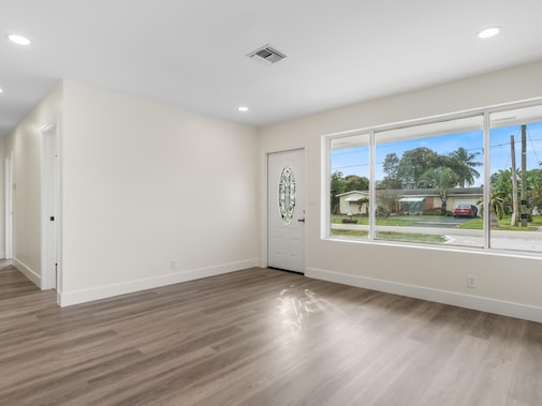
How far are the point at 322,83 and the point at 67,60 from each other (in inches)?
106

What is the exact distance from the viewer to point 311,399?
196 centimetres

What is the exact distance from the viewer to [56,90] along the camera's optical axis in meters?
4.01

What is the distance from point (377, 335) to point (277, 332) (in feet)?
2.99

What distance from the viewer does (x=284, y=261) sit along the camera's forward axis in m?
5.70

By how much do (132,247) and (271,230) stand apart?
244cm

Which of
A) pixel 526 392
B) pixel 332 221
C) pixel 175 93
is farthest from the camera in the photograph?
pixel 332 221

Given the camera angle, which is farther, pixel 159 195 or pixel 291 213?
pixel 291 213

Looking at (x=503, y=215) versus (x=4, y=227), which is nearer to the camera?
(x=503, y=215)

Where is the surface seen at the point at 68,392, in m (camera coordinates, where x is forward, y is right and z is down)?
(2.07, -1.28, 1.21)

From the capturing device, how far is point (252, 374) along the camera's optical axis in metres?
2.25

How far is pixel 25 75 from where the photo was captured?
146 inches

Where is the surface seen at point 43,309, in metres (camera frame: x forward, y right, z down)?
(3.66, -2.54, 1.19)

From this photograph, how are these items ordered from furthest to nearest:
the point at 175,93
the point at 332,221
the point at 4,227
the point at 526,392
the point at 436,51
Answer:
the point at 4,227 → the point at 332,221 → the point at 175,93 → the point at 436,51 → the point at 526,392

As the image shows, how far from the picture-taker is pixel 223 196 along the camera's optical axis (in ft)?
18.0

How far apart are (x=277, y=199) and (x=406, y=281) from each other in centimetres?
264

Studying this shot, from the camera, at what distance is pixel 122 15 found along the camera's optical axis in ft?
8.19

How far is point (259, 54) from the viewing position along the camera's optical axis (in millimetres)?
3086

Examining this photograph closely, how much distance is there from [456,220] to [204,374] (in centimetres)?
334

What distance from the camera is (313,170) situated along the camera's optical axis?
514cm

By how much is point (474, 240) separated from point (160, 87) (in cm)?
422

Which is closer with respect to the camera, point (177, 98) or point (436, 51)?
point (436, 51)

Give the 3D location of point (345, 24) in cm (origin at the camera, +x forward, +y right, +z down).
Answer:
(256, 60, -144)
